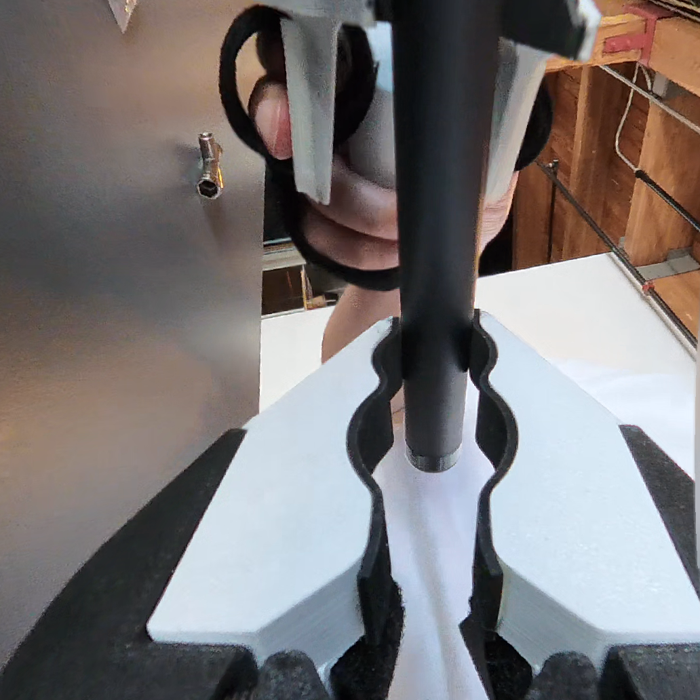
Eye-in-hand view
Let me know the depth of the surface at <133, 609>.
It's roughly 71mm from the lens.

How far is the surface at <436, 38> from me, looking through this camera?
Approximately 83mm.

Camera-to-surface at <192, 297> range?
229mm.

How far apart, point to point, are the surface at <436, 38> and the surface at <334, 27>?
I get 40mm.

